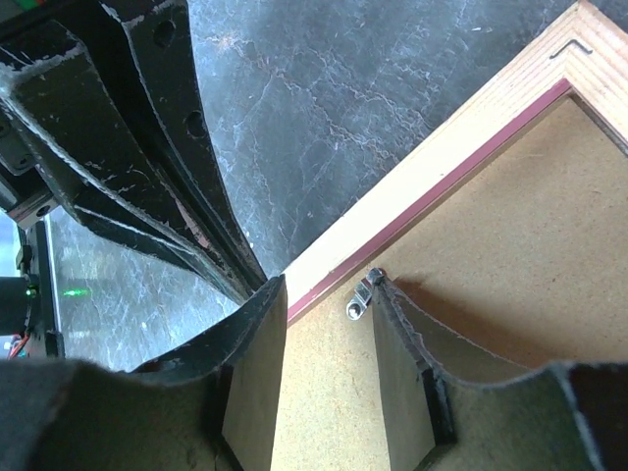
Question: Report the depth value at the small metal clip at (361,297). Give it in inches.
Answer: Around 6.3 in.

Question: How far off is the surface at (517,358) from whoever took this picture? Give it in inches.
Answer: About 4.8 in from the camera.

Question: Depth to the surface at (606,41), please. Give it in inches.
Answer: Roughly 4.3 in.

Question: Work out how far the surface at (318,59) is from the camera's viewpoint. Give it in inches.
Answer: The surface at (318,59) sits about 8.1 in away.

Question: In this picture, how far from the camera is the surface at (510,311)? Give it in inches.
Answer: Its depth is about 4.9 in.

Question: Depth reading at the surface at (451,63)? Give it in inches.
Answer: The depth is 6.1 in.

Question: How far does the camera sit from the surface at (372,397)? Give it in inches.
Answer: About 6.2 in from the camera.

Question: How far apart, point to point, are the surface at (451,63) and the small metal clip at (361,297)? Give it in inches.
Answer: 3.7 in or so.

